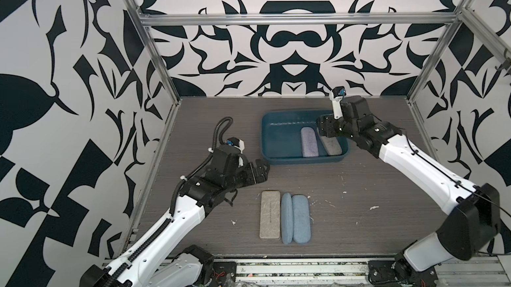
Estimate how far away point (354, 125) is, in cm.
61.9
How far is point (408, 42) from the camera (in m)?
1.05
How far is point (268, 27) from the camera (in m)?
1.00
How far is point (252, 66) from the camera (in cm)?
113.3
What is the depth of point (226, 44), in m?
1.05
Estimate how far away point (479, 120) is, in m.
0.86
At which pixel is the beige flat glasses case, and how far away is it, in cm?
(270, 215), 83.9 cm
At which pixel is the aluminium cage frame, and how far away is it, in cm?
(497, 47), 75.4 cm
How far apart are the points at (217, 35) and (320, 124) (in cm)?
59.0
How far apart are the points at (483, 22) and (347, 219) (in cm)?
80.9
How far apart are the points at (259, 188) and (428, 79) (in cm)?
91.3
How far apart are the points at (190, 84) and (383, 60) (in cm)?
91.4
